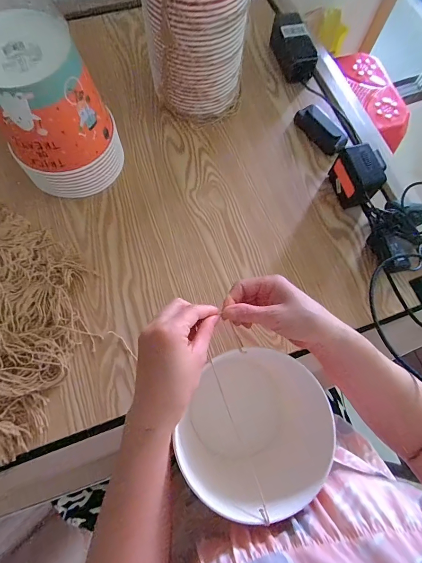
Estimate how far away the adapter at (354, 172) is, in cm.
51.7
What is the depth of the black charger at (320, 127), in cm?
57.9
